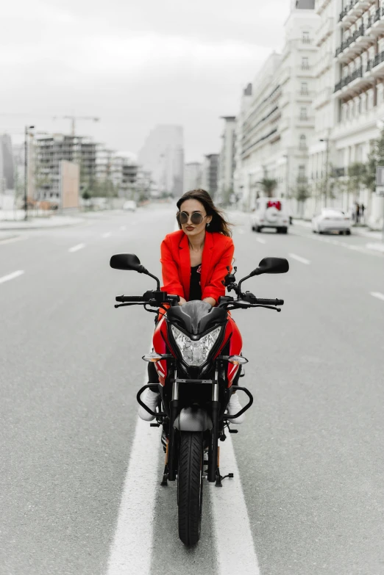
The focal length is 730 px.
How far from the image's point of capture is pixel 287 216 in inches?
1419

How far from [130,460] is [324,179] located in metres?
58.1

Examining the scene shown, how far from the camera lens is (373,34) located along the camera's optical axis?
53344 mm

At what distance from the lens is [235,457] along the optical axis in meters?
4.34

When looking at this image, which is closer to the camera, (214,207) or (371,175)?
(214,207)

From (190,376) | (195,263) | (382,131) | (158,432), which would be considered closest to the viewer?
(190,376)

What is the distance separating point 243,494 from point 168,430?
0.66 metres

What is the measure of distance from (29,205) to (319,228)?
1452 inches

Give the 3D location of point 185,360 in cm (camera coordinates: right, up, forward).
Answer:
(-3, -33, 324)

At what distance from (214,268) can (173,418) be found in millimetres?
943

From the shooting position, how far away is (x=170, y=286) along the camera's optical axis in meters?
3.79

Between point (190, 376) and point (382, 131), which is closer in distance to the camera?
point (190, 376)

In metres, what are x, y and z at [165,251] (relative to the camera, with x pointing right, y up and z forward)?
(-0.14, 0.19, 3.88)

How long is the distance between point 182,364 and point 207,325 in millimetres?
205

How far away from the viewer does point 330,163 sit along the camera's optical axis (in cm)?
6303

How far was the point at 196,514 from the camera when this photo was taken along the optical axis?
10.1 ft

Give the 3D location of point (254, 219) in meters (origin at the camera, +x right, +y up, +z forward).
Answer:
(3.26, 3.51, 37.91)

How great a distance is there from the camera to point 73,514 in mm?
3461

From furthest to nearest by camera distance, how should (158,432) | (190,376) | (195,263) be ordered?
(158,432)
(195,263)
(190,376)

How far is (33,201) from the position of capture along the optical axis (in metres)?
74.8

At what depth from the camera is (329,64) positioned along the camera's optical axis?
71188mm

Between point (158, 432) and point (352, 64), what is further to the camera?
point (352, 64)

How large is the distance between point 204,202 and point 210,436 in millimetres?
1262
